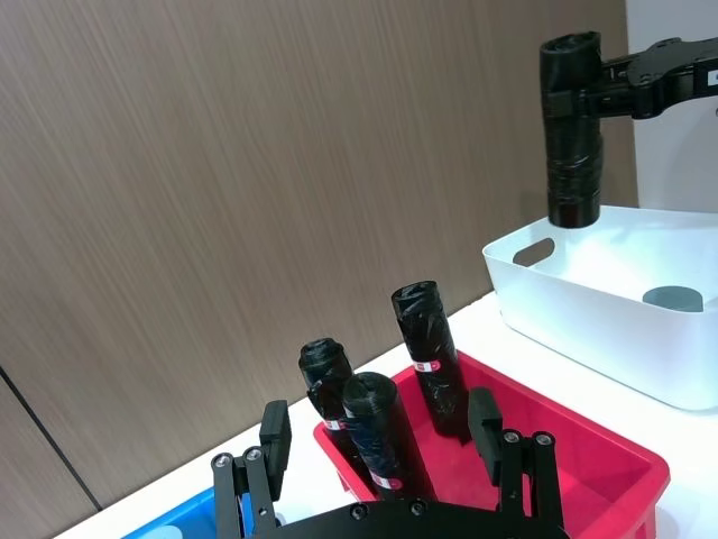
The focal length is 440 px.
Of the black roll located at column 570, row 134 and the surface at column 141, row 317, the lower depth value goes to the black roll located at column 570, row 134.
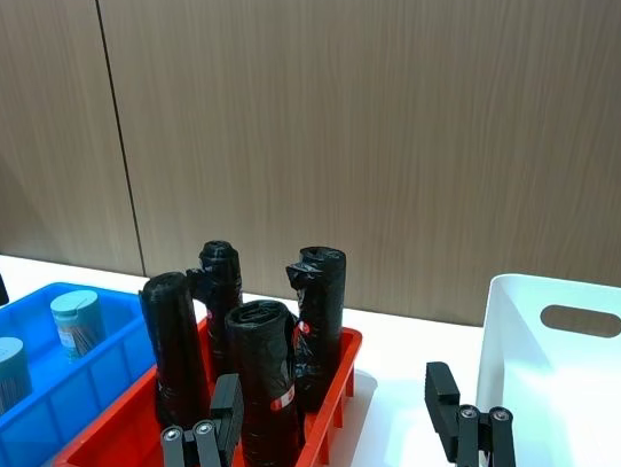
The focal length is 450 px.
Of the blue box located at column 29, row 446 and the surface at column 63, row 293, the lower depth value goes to the blue box located at column 29, row 446.
